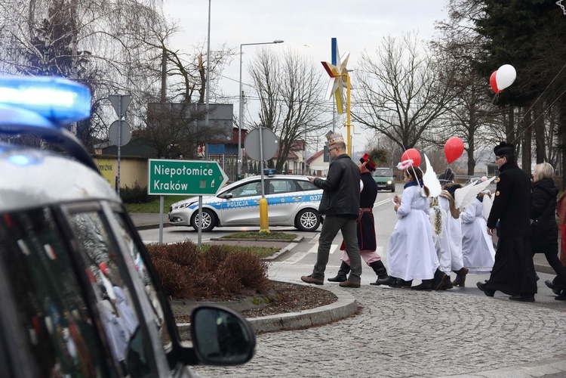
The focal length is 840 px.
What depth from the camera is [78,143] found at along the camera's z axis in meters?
2.07

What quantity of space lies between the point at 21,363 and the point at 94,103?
23.7 metres

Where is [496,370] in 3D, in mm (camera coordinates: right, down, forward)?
(1579, 1334, 6176)

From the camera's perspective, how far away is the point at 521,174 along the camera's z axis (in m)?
10.5

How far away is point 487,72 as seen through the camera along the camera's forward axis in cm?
2670

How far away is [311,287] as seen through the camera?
32.8ft

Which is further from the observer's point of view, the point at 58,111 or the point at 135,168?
the point at 135,168

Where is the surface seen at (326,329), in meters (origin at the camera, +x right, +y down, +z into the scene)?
(0.41, 1.32, 7.88)

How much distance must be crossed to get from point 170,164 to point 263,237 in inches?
311

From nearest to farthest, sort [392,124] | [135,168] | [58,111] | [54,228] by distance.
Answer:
[54,228], [58,111], [135,168], [392,124]

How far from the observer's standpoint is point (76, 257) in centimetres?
174

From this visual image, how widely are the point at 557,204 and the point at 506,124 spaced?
3808cm

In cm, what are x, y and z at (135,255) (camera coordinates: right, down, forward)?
(-40, 18, 228)

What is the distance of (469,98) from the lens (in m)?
40.5

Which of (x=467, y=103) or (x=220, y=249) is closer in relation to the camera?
(x=220, y=249)

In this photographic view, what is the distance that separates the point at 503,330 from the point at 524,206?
117 inches

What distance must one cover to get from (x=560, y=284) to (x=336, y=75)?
5.87m

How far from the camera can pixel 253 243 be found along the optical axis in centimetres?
1830

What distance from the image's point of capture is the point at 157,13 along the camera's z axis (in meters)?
26.7

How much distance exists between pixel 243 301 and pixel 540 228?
15.8ft

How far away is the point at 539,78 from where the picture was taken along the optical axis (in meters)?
23.1

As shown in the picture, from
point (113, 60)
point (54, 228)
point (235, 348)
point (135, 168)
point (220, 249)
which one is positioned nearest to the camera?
point (54, 228)
